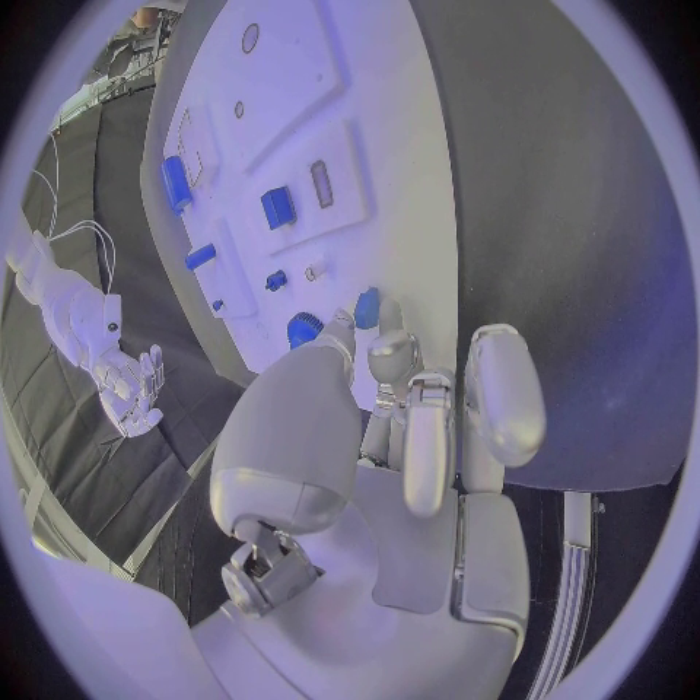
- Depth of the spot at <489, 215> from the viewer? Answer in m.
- 0.083 m.
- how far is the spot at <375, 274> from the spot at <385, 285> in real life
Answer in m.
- 0.009 m.
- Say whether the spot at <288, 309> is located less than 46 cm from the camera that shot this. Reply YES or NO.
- YES.
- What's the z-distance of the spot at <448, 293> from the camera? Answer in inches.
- 4.5 in.
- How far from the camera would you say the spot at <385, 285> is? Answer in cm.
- 13.6 cm.
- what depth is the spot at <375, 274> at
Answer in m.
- 0.136 m.
